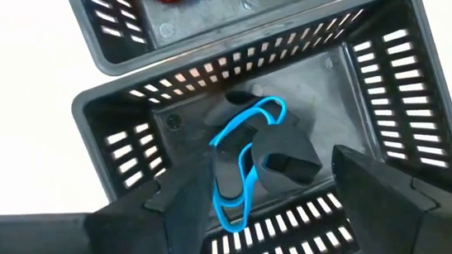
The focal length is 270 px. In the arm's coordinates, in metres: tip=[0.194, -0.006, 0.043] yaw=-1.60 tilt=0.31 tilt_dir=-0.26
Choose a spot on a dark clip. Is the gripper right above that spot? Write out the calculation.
Dark clip: pixel (283, 158)
Spot straight below the gripper: (268, 143)
Gap right in the image ~ 0.009 m
Gap up in the image ~ -0.010 m
Image right, in the arm's axes = (cos(yaw), sin(yaw)) = (cos(-1.60), sin(-1.60)) = (-0.029, -1.000)
Image up, in the arm's axes = (-sin(yaw), cos(yaw)) = (1.000, -0.029)
Move = gap right * image right + gap up * image up = 0.009 * (-0.029, -1.000) + (-0.010) * (1.000, -0.029) = (-0.010, -0.009) m
Goal = tip + move = (0.194, -0.006) + (-0.010, -0.009) = (0.184, -0.015) m
Distance to move = sqrt((-0.010)**2 + (-0.009)**2) = 0.013 m
Lined up (within 0.02 m)? 0.013 < 0.02, so yes
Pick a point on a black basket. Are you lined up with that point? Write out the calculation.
Black basket: pixel (419, 121)
Spot straight below the gripper: (268, 143)
Gap right in the image ~ 0.078 m
Gap up in the image ~ 0.011 m
Image right, in the arm's axes = (cos(yaw), sin(yaw)) = (cos(-1.60), sin(-1.60)) = (-0.029, -1.000)
Image up, in the arm's axes = (-sin(yaw), cos(yaw)) = (1.000, -0.029)
Move = gap right * image right + gap up * image up = 0.078 * (-0.029, -1.000) + 0.011 * (1.000, -0.029) = (0.009, -0.078) m
Goal = tip + move = (0.194, -0.006) + (0.009, -0.078) = (0.203, -0.084) m
Distance to move = sqrt(0.009**2 + (-0.078)**2) = 0.079 m
Lined up (within 0.02 m)? 0.079 >= 0.02, so no
